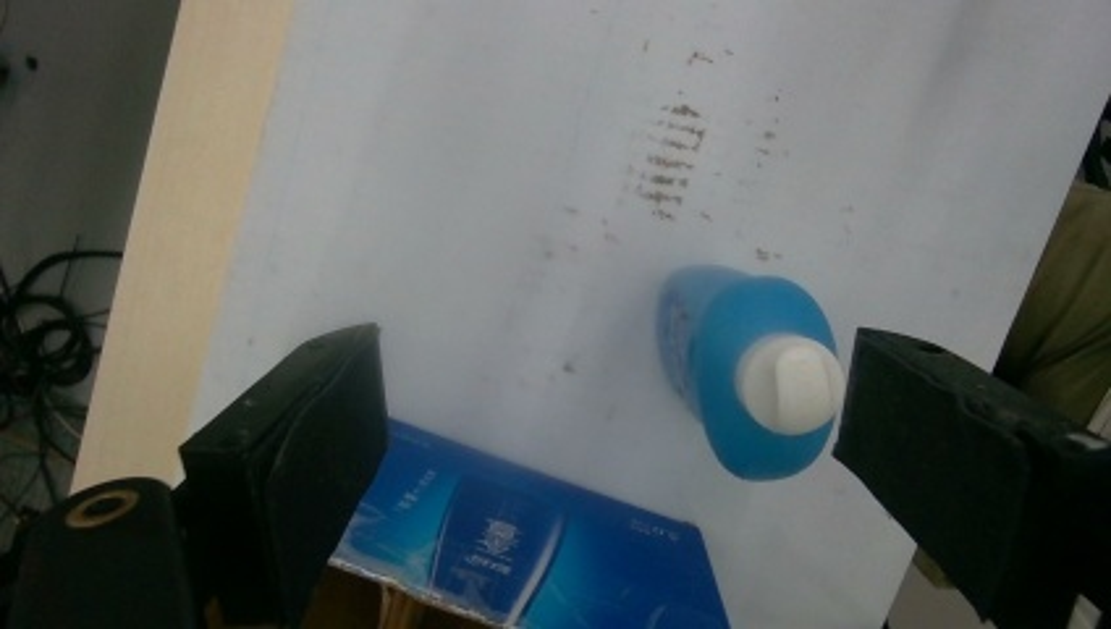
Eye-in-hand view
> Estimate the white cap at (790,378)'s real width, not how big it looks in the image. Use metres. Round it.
about 0.03 metres
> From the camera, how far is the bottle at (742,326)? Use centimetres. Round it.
about 20 centimetres
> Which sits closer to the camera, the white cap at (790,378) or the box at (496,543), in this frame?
the white cap
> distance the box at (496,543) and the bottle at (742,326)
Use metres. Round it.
about 0.16 metres
